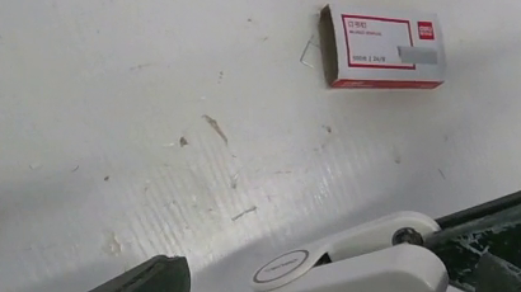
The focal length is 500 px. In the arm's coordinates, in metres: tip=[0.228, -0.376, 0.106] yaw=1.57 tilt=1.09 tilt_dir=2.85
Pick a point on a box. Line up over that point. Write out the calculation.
Box: at (374, 47)
Spot straight below the gripper: (306, 266)
Offset right in the picture ~ 0.060 m
Offset up in the picture ~ 0.110 m
Picture right, in the arm's axes = (cos(yaw), sin(yaw)) = (cos(1.57), sin(1.57)) = (0.001, 1.000)
Picture up, in the arm's axes = (-sin(yaw), cos(yaw)) = (-1.000, 0.001)
Move = offset right * picture right + offset up * picture up = 0.060 * (0.001, 1.000) + 0.110 * (-1.000, 0.001) = (-0.110, 0.060) m
New position = tip + move = (0.228, -0.376) + (-0.110, 0.060) = (0.118, -0.316) m
Length of the move = sqrt((-0.110)**2 + 0.060**2) = 0.125 m
Lined up before moving (within 0.02 m)? 0.125 >= 0.02, so no
